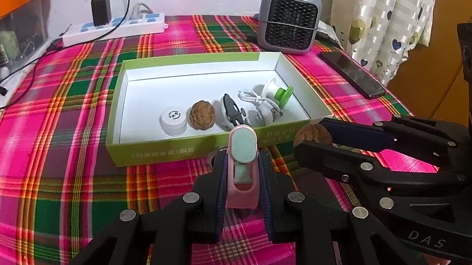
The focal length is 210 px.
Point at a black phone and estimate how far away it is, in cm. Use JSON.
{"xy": [351, 74], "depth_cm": 37.7}
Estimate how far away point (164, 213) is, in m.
0.07
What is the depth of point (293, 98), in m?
0.29
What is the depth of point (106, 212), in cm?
13.3
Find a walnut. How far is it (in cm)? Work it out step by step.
Location: (202, 115)
Opposite edges: (188, 115), (215, 115)
Apparent size = 215 − 188 = 27 px
Actual size ≈ 2.9 cm
Depth = focal length × actual size ÷ apparent size = 210 × 2.9 ÷ 27 = 22.6 cm
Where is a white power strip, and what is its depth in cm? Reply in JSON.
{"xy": [119, 31], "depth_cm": 37.0}
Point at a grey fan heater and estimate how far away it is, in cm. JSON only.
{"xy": [288, 23], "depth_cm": 36.0}
